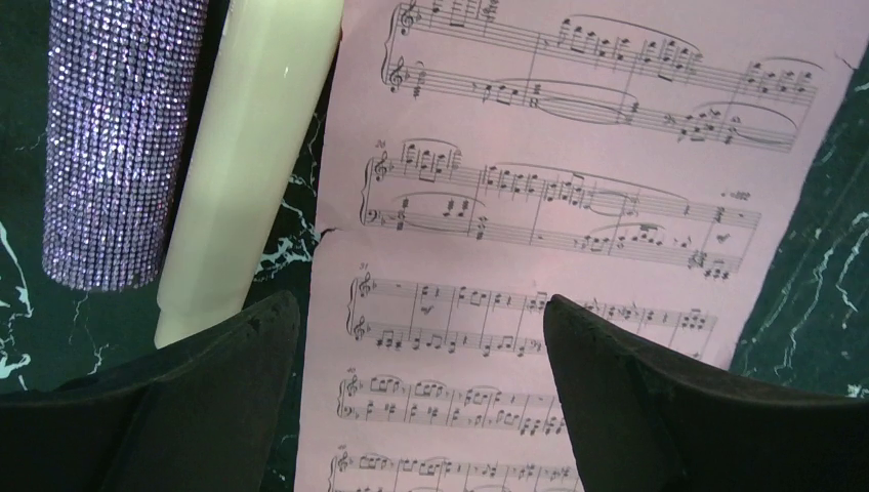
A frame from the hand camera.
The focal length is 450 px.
is the pink page @ (574, 140) left or right of the purple glitter microphone @ (122, 41) in this picture? -> right
Hey, if I nudge the gripper 3 centimeters forward, are the fingertips going to end up past the purple glitter microphone @ (122, 41)? Answer yes or no. -> no
Is 4 centimeters forward too far, in the sense that the gripper's fingertips would go past the pink page @ (574, 140)? Answer yes or no. -> no
